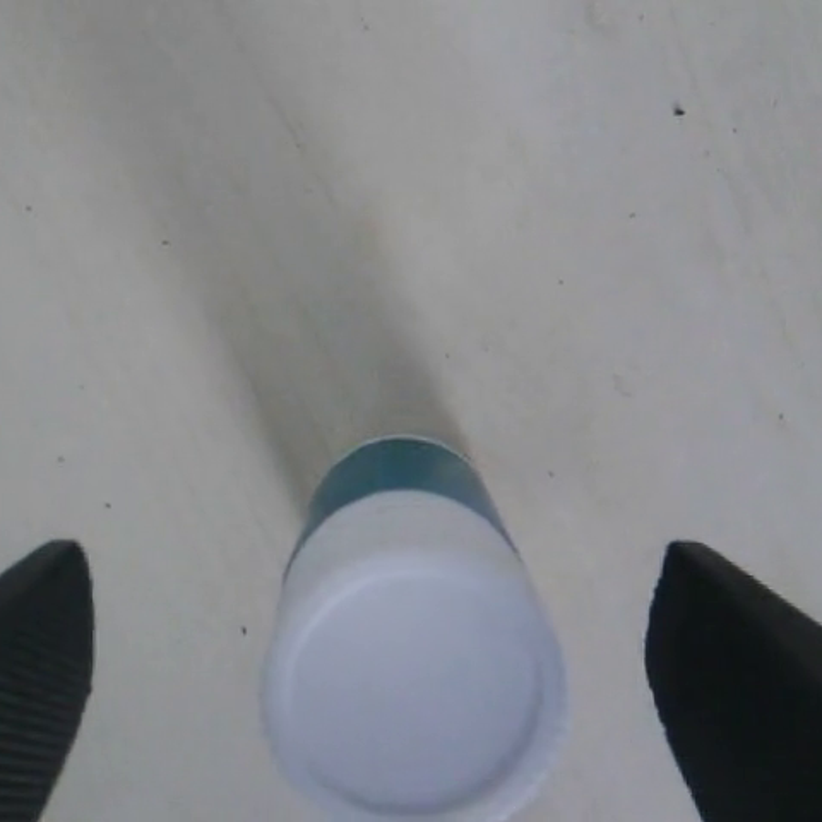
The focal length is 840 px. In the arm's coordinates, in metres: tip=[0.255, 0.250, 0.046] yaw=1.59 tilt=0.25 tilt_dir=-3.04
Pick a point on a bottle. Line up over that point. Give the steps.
Bottle: at (418, 673)
Spot straight below the gripper: (379, 600)
Offset right in the image ≈ 0.005 m
Offset up in the image ≈ 0.001 m
Image right, in the arm's axes = (cos(yaw), sin(yaw)) = (cos(1.59), sin(1.59)) = (-0.019, 1.000)
Image up, in the arm's axes = (-sin(yaw), cos(yaw)) = (-1.000, -0.019)
Move = offset right × image right + offset up × image up = 0.005 × (-0.019, 1.000) + 0.001 × (-1.000, -0.019) = (-0.001, 0.005) m
Goal = tip + move = (0.255, 0.250) + (-0.001, 0.005) = (0.254, 0.255) m
Distance to move = √((-0.001)² + 0.005²) = 0.005 m
Lined up before the move (within 0.02 m)? 0.005 < 0.02, so yes
